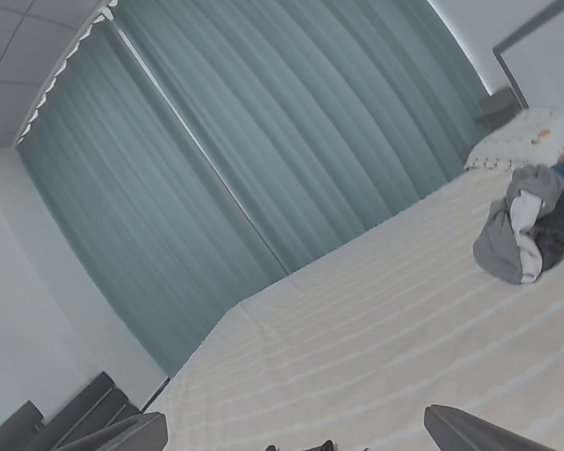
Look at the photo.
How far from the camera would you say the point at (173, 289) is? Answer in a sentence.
The camera depth at the point at (173, 289) is 213.3 cm.
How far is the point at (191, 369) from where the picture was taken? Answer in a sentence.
Looking through the camera, the point at (191, 369) is about 103.7 cm away.
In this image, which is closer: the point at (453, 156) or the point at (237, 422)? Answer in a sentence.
In the comparison between the point at (453, 156) and the point at (237, 422), the closer to the camera is the point at (237, 422).
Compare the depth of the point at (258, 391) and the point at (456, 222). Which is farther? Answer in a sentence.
In terms of distance to the camera, between the point at (258, 391) and the point at (456, 222) the larger belongs to the point at (456, 222).
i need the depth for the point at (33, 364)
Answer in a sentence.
The point at (33, 364) is at a depth of 153.1 cm.
